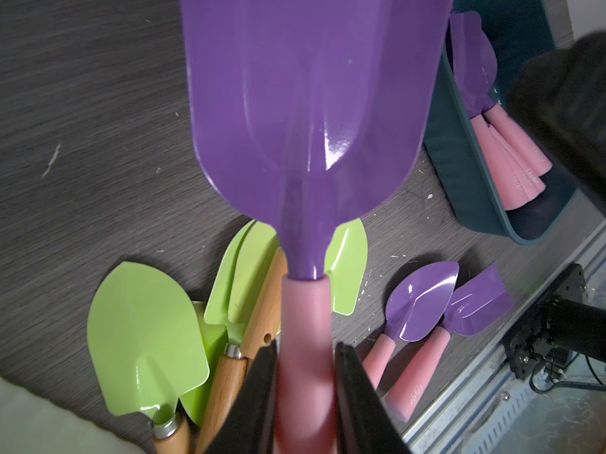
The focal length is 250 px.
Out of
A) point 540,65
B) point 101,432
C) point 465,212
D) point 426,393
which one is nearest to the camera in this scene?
point 540,65

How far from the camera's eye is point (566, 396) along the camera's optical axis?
422 millimetres

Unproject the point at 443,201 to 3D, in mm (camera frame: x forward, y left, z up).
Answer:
(298, -164, 28)

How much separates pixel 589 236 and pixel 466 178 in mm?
379

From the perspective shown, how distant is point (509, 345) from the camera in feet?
1.149

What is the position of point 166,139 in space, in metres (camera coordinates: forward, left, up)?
(0.185, 0.101, 0.061)

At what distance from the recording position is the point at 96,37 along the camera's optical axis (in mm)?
165

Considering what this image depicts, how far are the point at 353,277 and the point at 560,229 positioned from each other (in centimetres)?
38.6

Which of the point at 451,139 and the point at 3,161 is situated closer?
the point at 3,161

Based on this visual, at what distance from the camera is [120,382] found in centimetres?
17.1

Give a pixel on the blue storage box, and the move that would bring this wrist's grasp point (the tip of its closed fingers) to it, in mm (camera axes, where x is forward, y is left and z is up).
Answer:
(454,157), offset (152, -149, 112)

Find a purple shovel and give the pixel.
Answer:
[305,118]

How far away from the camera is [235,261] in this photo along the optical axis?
0.647ft

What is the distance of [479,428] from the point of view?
34.3 cm

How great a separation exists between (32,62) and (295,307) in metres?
0.219

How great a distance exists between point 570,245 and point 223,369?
54.1cm

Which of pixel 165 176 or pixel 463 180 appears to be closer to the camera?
pixel 165 176

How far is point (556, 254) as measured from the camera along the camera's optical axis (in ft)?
1.308

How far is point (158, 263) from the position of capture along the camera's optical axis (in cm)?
18.7
